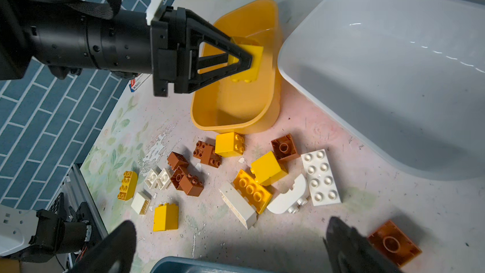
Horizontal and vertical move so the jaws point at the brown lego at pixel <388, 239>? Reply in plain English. Translate 16.9 cm to the right and 10.9 cm down.
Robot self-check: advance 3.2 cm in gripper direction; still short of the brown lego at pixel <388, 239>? yes
